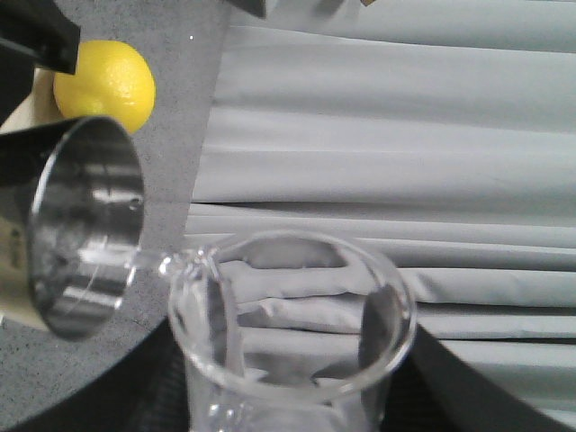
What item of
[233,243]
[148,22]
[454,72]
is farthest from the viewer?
[454,72]

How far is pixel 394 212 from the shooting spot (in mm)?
686

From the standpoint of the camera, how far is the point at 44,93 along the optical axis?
299 millimetres

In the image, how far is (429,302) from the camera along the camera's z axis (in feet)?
1.936

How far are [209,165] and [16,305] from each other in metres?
0.633

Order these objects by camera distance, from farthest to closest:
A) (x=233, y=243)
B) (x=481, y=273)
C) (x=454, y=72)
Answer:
(x=454, y=72) → (x=481, y=273) → (x=233, y=243)

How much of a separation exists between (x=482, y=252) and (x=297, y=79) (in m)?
0.415

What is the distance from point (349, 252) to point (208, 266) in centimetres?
3.3

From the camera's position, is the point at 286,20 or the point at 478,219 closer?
the point at 478,219

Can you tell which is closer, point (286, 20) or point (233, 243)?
point (233, 243)

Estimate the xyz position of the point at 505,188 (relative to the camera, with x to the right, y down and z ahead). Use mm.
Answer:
(316, -26, 656)

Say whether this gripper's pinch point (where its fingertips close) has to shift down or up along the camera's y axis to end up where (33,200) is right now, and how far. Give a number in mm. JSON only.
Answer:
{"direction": "up", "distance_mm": 33}

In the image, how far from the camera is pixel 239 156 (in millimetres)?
710

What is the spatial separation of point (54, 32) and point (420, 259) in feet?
1.752

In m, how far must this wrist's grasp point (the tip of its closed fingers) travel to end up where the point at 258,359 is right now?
0.022

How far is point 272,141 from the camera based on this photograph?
738mm

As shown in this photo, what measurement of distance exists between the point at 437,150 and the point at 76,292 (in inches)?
26.02

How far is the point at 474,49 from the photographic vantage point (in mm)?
750

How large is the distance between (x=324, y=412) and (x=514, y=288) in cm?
57.5

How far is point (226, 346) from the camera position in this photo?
113 mm

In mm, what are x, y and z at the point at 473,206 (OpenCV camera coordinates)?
(276, 0, 669)

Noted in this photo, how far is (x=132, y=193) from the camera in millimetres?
110

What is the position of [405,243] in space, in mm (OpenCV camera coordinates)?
(156, 51, 602)

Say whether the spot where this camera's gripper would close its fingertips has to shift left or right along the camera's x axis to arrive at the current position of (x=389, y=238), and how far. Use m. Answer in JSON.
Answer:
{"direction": "right", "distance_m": 0.136}

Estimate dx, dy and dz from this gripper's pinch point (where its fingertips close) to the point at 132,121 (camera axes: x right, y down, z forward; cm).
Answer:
(-10.9, -8.9, 18.5)

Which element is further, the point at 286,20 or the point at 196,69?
the point at 286,20

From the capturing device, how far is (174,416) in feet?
0.277
